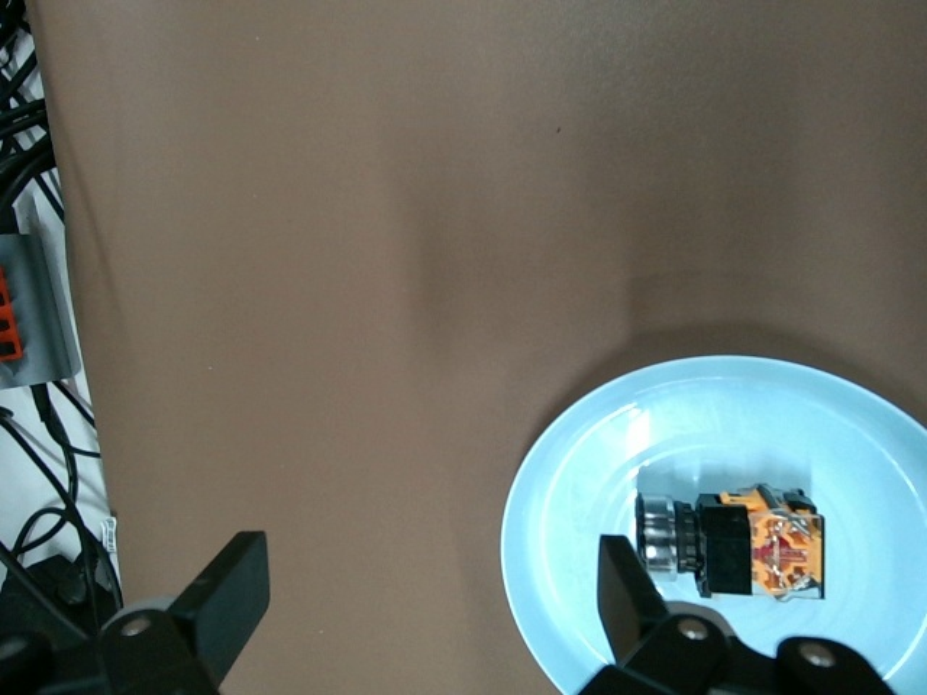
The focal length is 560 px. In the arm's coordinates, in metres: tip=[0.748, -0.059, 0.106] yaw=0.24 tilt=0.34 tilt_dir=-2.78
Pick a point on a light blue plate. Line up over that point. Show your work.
Light blue plate: pixel (578, 477)
Where the gripper would land: (522, 456)
Error right in the image ≈ 0.027 m
Error up in the image ≈ -0.006 m
Image right, in the arm's axes = (cos(yaw), sin(yaw)) = (cos(0.24), sin(0.24)) = (0.971, 0.238)
Image up, in the arm's axes = (-sin(yaw), cos(yaw)) = (-0.238, 0.971)
Move = error right × image right + error up × image up = 0.027 × (0.971, 0.238) + (-0.006) × (-0.238, 0.971) = (0.028, 0.001) m
Goal = tip + move = (0.748, -0.059) + (0.028, 0.001) = (0.776, -0.058) m
Distance to move = √(0.028² + 0.001²) = 0.028 m
Lined up already (within 0.02 m)? 0.028 ≥ 0.02, so no
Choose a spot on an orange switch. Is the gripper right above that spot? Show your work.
Orange switch: pixel (732, 543)
Where the gripper would land: (522, 456)
Error right in the image ≈ 0.089 m
Error up in the image ≈ -0.019 m
Image right, in the arm's axes = (cos(yaw), sin(yaw)) = (cos(0.24), sin(0.24)) = (0.971, 0.238)
Image up, in the arm's axes = (-sin(yaw), cos(yaw)) = (-0.238, 0.971)
Move = error right × image right + error up × image up = 0.089 × (0.971, 0.238) + (-0.019) × (-0.238, 0.971) = (0.091, 0.003) m
Goal = tip + move = (0.748, -0.059) + (0.091, 0.003) = (0.839, -0.056) m
Distance to move = √(0.091² + 0.003²) = 0.091 m
Lined up (within 0.02 m)? 0.091 ≥ 0.02, so no
